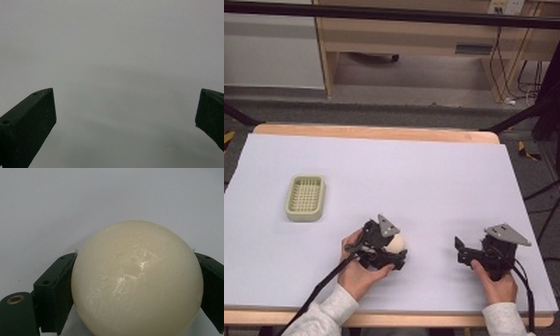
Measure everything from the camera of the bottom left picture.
Input: the depth at the spot at pixel (210, 332)? A rough figure will do.
Output: 4 inches
Input: Check which of the spot at pixel (194, 291) and the spot at pixel (10, 254) is farther from the camera.
Output: The spot at pixel (10, 254)
Input: How far back from the lens is the cream ball at (137, 285)? A rough figure will do.
Output: 3 inches
Input: How far is the spot at pixel (109, 276) from me, looking through this camera? A rough figure will do.
Output: 3 inches
Input: What's the distance to the spot at pixel (21, 296) from the camera position? A rough figure will do.
Output: 3 inches
Input: Can you tell how far the spot at pixel (169, 249) is from the camera? A rough figure will do.
Output: 3 inches
Input: how far the spot at pixel (10, 254) from the cream ball at (137, 285)
A rough figure will do.
Output: 4 inches
